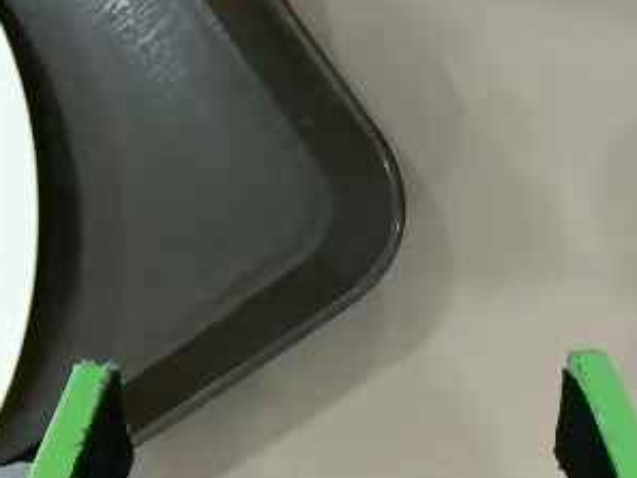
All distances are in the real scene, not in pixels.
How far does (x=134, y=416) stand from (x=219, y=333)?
38 mm

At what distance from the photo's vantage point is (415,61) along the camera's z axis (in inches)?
9.45

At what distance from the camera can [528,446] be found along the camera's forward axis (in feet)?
0.768

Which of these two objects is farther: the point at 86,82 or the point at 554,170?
the point at 86,82

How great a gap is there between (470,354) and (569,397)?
109 mm

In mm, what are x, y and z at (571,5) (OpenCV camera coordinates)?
(82, -74, 233)

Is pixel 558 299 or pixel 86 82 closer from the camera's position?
pixel 558 299

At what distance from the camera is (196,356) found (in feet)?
0.784

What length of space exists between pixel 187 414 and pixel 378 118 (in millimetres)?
108

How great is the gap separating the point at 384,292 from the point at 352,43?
79 mm

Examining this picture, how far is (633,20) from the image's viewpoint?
0.756 ft

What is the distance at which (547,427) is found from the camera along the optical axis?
23.3cm

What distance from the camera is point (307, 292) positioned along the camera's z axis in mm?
230

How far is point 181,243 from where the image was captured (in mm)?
249

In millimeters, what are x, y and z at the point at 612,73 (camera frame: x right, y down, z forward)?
(93, -51, 231)

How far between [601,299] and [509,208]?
0.134 feet

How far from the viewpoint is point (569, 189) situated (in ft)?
0.765

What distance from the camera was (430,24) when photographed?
239mm

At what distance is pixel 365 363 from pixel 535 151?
84 mm

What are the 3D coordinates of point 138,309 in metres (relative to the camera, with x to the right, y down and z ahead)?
(-0.059, 0.024, 0.251)
